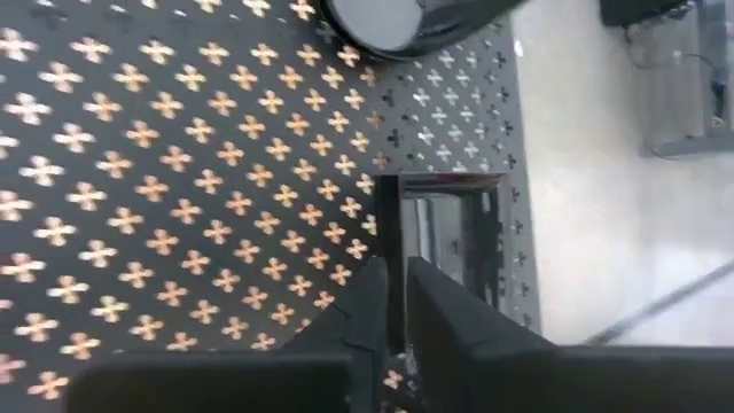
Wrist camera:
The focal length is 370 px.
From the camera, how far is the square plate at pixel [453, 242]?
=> The picture puts the square plate at pixel [453, 242] at a depth of 161 mm.
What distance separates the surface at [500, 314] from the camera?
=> Looking through the camera, the surface at [500, 314] is about 70 mm away.
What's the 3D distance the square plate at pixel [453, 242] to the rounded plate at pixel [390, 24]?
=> The actual distance between the square plate at pixel [453, 242] and the rounded plate at pixel [390, 24] is close to 92 mm.
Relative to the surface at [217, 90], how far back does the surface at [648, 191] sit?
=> How much farther the surface at [648, 191] is than the surface at [217, 90] from the camera: 2034 mm.
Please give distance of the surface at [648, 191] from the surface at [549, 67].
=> The distance of the surface at [648, 191] from the surface at [549, 67] is about 1063 mm.
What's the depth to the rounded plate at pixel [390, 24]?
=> Looking through the camera, the rounded plate at pixel [390, 24] is about 141 mm away.
